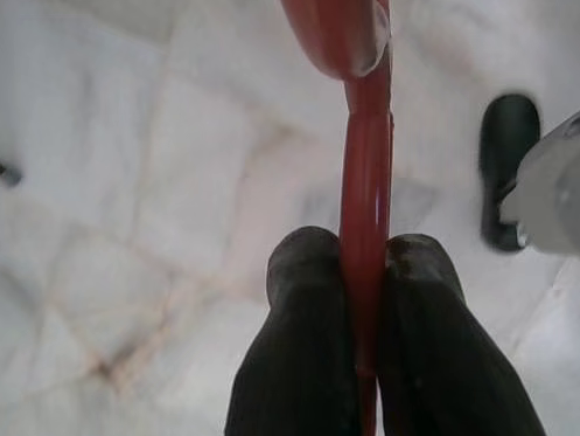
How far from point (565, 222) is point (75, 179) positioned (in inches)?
25.16

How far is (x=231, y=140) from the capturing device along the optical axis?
0.626 metres

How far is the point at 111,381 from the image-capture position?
0.744 m

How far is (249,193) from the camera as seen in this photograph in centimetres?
63.4

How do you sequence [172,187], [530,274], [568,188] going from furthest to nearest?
[172,187] → [530,274] → [568,188]

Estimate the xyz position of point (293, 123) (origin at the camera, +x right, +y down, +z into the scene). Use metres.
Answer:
(0.006, -0.119, 0.600)

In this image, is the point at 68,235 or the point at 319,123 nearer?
the point at 319,123

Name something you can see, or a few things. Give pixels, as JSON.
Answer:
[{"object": "red hanger", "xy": [357, 129]}]

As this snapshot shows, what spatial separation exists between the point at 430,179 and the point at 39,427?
0.763 m

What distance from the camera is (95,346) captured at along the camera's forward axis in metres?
0.739

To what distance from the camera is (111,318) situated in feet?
2.364

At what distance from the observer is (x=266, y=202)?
0.631 meters

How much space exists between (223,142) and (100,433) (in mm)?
524

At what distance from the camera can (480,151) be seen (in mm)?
556

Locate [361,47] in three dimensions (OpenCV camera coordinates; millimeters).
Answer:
(10, -23, 63)

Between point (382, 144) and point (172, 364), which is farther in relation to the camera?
point (172, 364)

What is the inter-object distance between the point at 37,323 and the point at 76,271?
12.9 cm

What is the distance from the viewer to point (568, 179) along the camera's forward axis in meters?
0.269
